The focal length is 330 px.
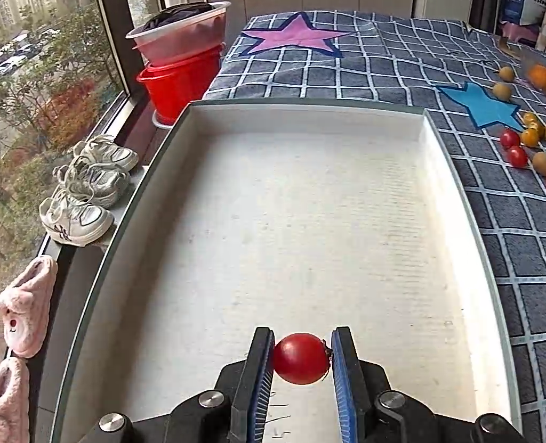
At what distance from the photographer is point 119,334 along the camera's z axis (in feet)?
0.508

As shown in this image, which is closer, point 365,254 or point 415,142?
point 365,254

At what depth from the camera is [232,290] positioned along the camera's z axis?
0.184 m

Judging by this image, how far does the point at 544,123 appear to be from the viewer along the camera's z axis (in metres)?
0.302

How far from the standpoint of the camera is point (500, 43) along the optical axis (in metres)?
0.492

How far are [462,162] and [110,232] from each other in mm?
735

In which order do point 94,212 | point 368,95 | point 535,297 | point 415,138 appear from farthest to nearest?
1. point 94,212
2. point 368,95
3. point 415,138
4. point 535,297

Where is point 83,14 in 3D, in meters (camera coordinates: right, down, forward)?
(-0.844, -0.922, 1.054)

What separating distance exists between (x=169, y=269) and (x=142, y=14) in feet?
5.745

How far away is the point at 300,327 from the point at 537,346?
149mm

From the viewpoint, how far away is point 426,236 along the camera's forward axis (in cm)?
19.9

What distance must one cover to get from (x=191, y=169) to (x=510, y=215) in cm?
25.7

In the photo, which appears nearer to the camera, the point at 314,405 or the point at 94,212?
the point at 314,405

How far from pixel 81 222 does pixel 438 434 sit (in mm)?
786

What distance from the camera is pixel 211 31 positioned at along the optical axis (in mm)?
974

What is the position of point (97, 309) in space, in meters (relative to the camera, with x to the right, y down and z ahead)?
(-0.092, 0.043, 0.149)

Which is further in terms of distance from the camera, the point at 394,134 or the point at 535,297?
the point at 394,134

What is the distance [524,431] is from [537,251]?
134 mm

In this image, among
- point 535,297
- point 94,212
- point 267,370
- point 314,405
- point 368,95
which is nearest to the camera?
point 267,370

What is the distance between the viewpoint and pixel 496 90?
332 mm

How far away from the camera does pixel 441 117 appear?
303 mm

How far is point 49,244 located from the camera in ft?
2.427

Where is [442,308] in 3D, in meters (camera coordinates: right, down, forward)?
(0.096, 0.048, 0.164)
